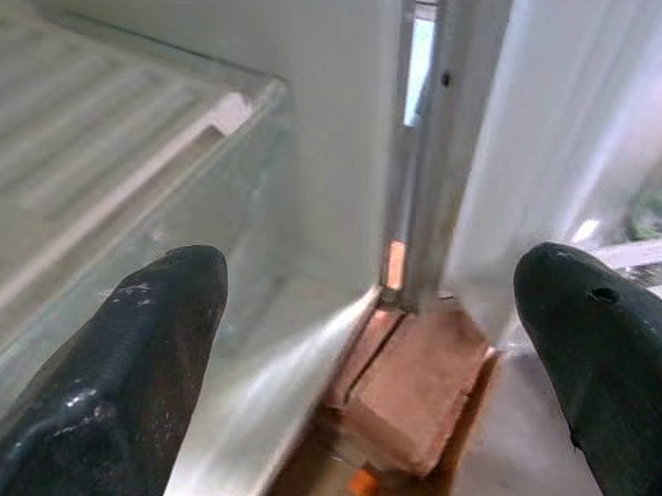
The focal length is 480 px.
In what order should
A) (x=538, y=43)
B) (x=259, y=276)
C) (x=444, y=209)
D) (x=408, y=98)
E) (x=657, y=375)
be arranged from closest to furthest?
(x=657, y=375), (x=538, y=43), (x=408, y=98), (x=444, y=209), (x=259, y=276)

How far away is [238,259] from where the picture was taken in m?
0.390

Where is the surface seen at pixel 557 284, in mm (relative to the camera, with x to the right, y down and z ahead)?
(41, 7, 86)

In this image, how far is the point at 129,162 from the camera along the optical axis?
25.9 cm

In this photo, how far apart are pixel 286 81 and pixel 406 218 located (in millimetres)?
148

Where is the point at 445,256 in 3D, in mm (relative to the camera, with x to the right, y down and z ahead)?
(102, 7, 425)

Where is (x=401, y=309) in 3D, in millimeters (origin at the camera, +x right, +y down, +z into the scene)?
(76, 68, 519)

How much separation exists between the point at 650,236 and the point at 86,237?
359mm

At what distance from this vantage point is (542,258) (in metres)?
0.095

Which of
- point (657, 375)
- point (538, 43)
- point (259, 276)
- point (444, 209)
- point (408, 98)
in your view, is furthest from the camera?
point (259, 276)

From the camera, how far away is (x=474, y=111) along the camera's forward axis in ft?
0.964

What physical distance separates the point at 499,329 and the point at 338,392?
18.5cm

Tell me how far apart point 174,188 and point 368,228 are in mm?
187

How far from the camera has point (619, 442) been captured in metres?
0.070

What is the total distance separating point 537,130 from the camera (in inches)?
10.34

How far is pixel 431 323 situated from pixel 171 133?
0.352 meters

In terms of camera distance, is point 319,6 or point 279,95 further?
point 279,95

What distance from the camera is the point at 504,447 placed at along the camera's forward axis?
606mm

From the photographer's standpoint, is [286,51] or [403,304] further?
[403,304]

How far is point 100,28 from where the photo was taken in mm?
353

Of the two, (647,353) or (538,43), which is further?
(538,43)

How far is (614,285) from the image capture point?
7.5cm

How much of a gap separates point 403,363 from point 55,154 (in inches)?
14.55
